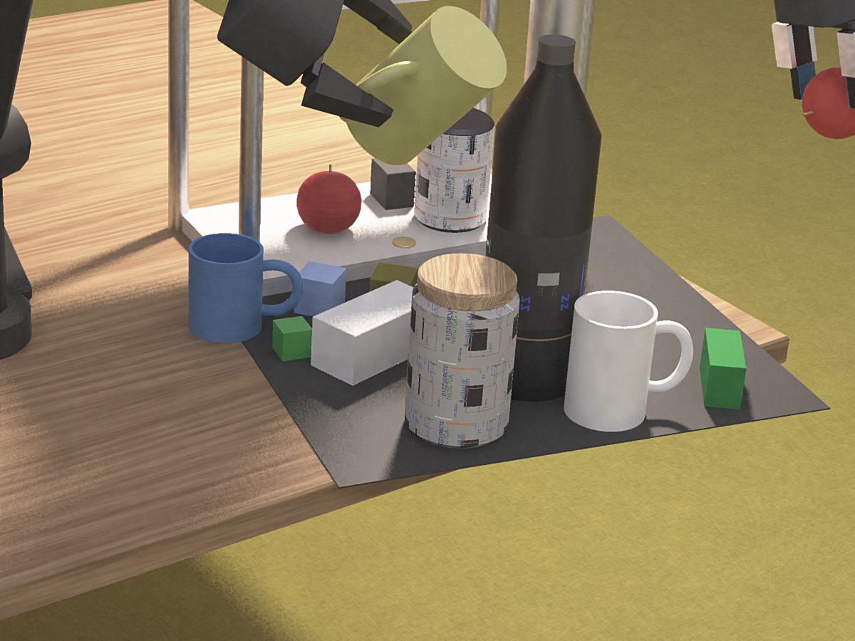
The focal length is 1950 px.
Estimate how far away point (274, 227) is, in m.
1.930
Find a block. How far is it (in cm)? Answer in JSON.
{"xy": [363, 334], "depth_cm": 167.4}
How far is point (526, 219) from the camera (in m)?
1.607
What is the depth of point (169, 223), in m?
1.952
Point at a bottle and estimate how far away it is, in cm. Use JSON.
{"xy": [545, 213], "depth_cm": 160.2}
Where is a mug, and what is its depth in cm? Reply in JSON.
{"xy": [232, 288], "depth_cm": 172.1}
